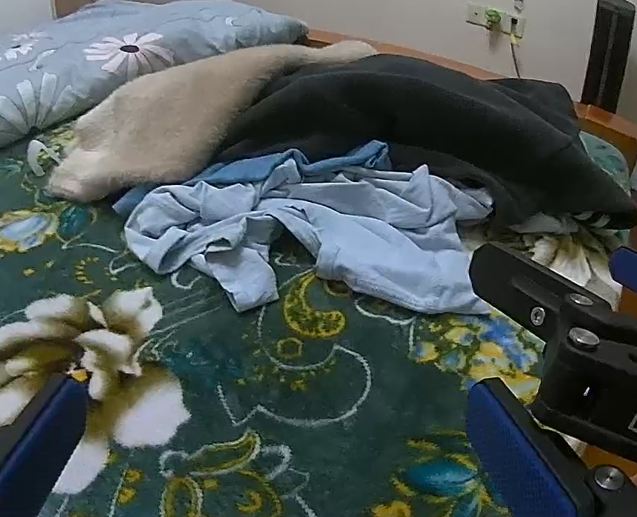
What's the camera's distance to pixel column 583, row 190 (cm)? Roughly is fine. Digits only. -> 37
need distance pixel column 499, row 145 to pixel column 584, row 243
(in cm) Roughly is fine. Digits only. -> 14
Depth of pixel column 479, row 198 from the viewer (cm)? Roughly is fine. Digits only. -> 37
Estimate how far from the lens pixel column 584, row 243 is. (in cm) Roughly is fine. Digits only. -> 40
